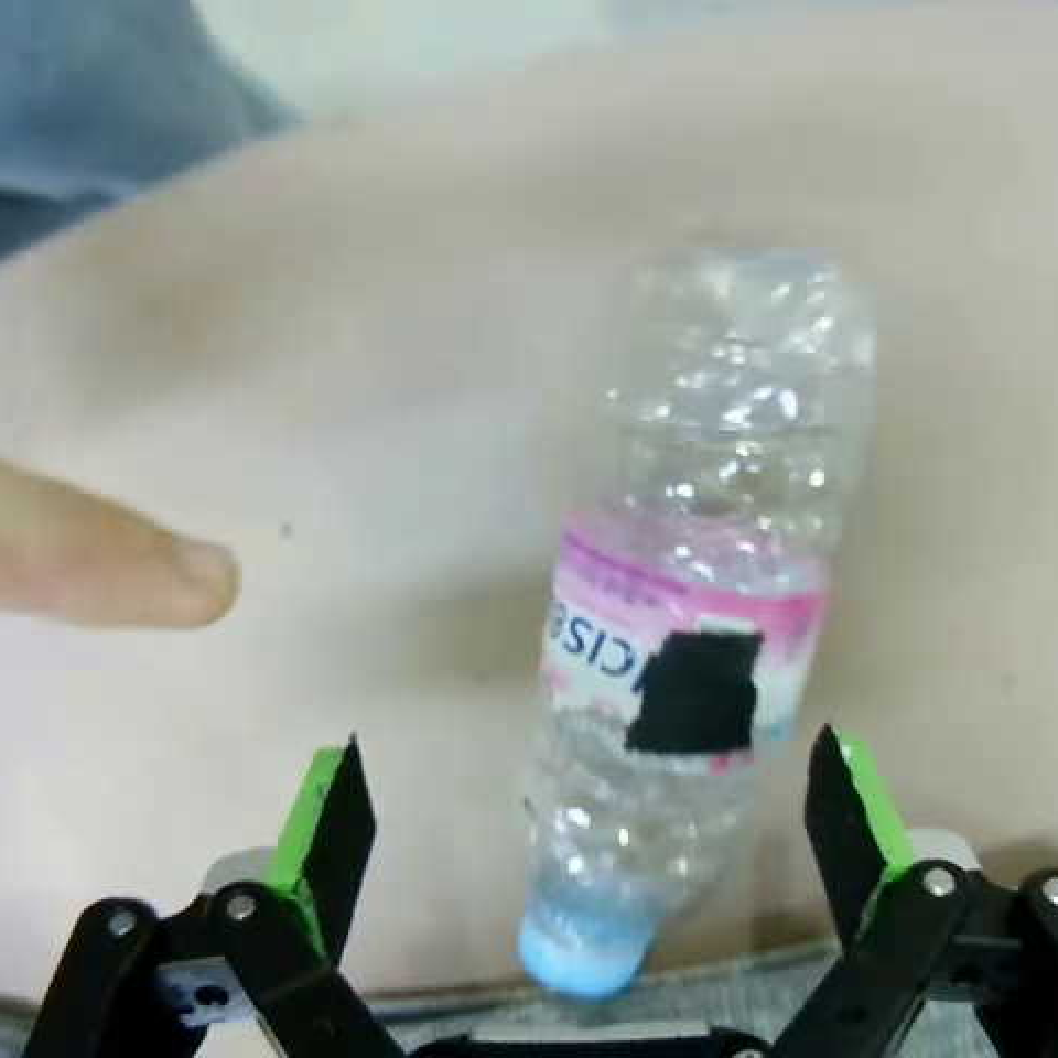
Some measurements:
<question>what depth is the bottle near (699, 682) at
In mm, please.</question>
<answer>136mm</answer>
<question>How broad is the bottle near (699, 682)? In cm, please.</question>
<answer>5.1cm</answer>
